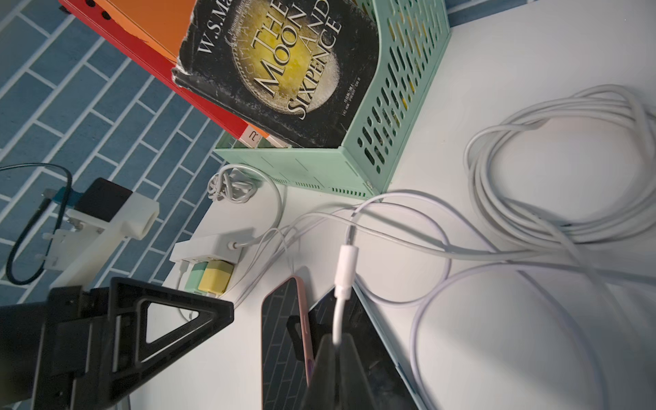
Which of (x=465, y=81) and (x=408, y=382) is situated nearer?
(x=408, y=382)

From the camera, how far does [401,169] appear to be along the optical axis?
0.897ft

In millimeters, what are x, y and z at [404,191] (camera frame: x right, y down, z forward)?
(84, -20, 258)

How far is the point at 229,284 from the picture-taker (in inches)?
14.28

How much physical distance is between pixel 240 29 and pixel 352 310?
0.262 m

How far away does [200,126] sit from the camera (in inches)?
21.47

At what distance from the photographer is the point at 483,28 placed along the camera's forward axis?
11.83 inches

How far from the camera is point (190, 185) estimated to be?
0.551 metres

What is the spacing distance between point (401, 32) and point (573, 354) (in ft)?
0.944

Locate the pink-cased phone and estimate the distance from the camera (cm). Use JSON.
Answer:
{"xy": [282, 319], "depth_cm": 26.0}

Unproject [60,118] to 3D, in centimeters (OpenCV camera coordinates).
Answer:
(-46.3, -14.9, 39.5)

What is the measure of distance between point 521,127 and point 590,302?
141 millimetres

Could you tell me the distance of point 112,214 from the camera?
0.159 m

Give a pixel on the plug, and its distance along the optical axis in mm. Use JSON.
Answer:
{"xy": [346, 262], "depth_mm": 96}

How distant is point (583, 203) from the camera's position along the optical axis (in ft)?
0.550

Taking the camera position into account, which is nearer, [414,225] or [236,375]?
[414,225]

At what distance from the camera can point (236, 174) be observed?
0.450 metres

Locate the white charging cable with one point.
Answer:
[337,316]

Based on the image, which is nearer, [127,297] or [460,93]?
[127,297]

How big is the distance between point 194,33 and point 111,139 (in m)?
0.395
